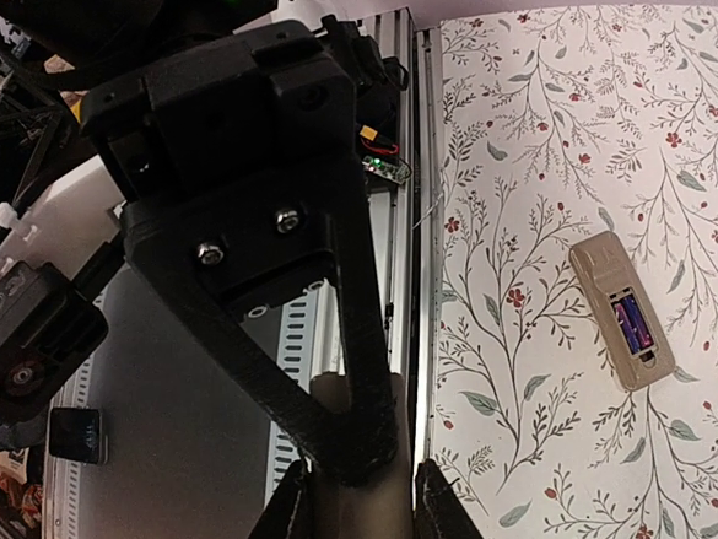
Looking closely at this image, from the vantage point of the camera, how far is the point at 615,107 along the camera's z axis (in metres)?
0.360

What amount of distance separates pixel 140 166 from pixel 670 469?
383mm

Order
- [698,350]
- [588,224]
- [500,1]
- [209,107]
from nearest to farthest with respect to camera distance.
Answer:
[209,107], [698,350], [588,224], [500,1]

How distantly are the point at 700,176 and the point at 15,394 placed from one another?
49.9 cm

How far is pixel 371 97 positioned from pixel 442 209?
136 millimetres

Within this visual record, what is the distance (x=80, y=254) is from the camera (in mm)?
112

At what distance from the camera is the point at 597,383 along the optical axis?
0.291 metres

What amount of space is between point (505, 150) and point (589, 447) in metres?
0.288

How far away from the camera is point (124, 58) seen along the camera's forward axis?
12.5 centimetres

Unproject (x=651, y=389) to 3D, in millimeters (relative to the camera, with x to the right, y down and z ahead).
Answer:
(234, 97, 270)

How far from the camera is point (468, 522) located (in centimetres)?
6.6

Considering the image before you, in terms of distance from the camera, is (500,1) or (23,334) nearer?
(23,334)

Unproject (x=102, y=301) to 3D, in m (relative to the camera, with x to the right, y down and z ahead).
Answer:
(-0.389, 0.050, 0.554)

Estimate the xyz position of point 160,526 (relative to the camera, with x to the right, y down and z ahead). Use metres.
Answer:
(-0.232, 0.301, 0.389)

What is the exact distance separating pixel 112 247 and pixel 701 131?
0.490m

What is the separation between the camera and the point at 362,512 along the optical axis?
76 mm

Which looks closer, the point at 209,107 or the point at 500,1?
the point at 209,107

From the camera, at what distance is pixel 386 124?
0.434m

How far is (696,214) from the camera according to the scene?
296 millimetres

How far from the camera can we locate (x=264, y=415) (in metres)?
0.390

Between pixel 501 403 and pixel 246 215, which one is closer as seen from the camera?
pixel 246 215

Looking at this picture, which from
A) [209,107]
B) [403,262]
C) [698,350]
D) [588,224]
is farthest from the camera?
[403,262]

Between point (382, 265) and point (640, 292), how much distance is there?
236 mm
